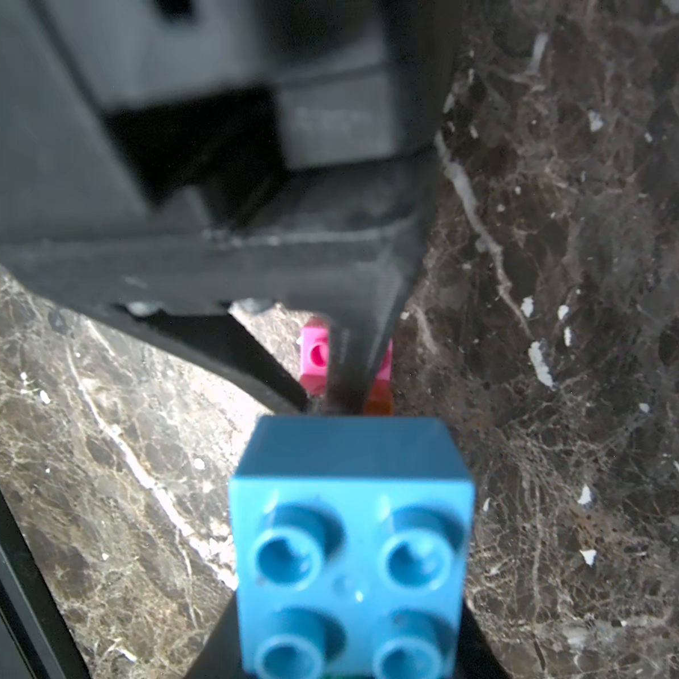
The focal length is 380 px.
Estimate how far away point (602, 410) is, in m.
0.151
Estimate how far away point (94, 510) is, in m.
0.177
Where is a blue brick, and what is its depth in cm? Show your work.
Position in the image: (351, 493)
Edges: (236, 547), (468, 547)
Size in the image = 468 - 236 = 232 px
Actual size ≈ 3.2 cm
Distance from the camera = focal length × actual size / size in the image = 380 × 3.2 / 232 = 5.2 cm
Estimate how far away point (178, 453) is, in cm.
16.8
